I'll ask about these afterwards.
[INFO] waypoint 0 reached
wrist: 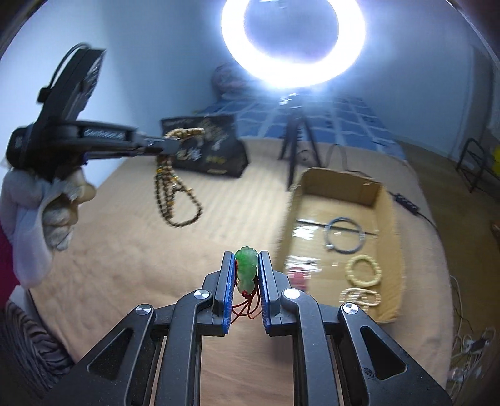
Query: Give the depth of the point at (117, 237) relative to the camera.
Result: 14.0 inches
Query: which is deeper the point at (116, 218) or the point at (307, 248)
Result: the point at (116, 218)
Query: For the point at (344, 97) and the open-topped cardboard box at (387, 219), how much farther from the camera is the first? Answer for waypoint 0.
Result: 32.4 inches
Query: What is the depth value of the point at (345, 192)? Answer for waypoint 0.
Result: 13.6 inches
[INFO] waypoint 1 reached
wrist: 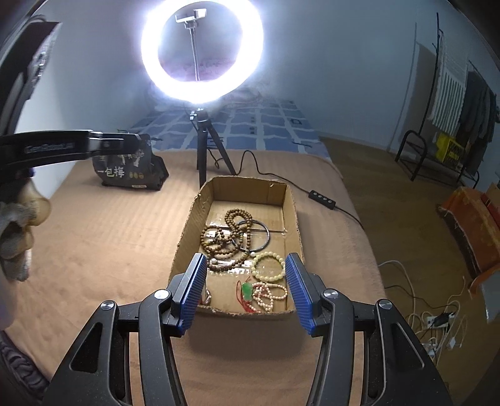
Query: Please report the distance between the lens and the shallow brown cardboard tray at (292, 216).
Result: 13.1 inches
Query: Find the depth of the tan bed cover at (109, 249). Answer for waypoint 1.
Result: 12.4 inches
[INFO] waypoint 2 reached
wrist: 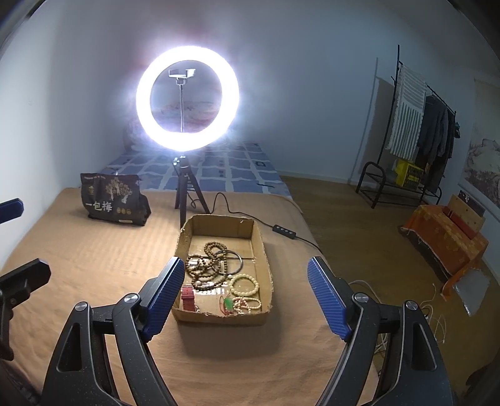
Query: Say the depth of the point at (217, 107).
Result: 15.2 inches
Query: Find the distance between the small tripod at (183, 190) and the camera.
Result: 19.1 inches
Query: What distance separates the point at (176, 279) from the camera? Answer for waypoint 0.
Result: 11.1 inches
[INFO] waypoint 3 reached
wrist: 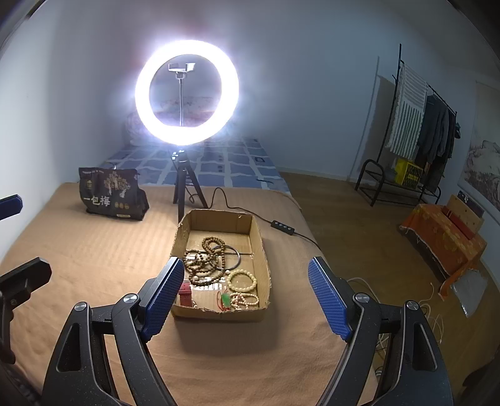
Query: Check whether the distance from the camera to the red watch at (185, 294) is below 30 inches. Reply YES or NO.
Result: YES
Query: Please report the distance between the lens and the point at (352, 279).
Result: 31.8 inches
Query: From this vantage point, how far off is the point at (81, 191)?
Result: 17.1 inches
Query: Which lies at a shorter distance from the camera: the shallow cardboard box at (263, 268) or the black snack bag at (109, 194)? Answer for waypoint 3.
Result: the shallow cardboard box
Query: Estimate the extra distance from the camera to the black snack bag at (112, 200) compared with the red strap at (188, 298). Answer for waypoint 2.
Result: 7.5 inches
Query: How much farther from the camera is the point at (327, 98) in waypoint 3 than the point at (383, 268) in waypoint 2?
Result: 24.6 inches
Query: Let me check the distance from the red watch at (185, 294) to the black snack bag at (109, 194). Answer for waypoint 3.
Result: 15.4 inches
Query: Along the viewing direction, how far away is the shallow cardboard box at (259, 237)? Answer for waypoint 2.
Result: 16.9 inches
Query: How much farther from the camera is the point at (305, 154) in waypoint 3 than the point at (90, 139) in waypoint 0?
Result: 68.1 inches
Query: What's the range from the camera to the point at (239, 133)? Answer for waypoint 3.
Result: 64.7 inches
